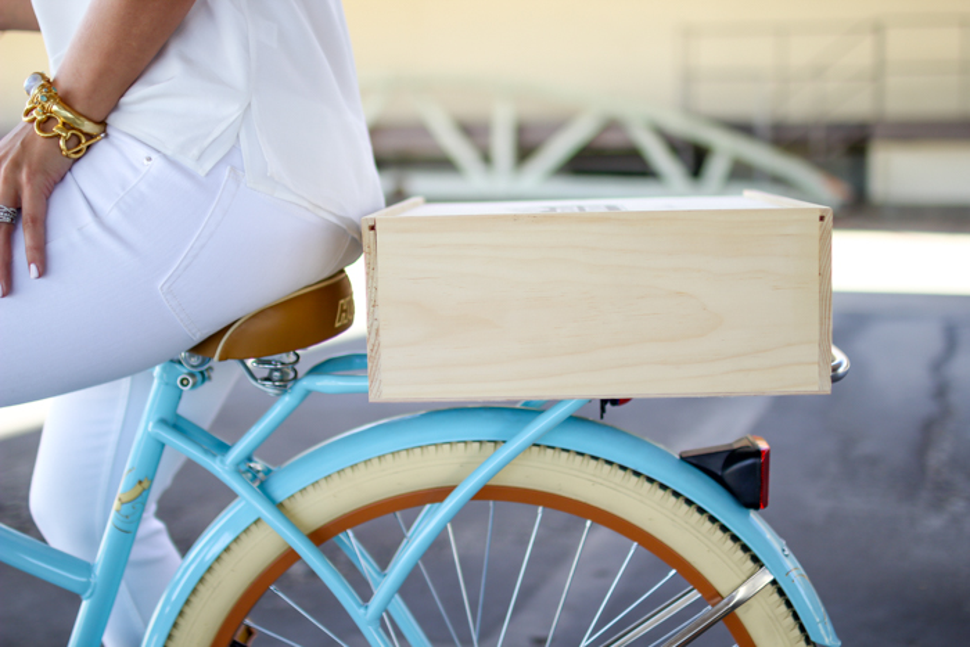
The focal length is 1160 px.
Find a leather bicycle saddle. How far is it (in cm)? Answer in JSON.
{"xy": [286, 323], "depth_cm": 108.6}
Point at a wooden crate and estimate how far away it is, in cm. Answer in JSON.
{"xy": [596, 299], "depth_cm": 96.0}
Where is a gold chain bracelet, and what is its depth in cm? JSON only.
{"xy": [63, 115], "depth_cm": 97.3}
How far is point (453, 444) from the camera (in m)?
1.110
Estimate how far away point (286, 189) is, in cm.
102.2
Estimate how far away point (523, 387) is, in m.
0.982
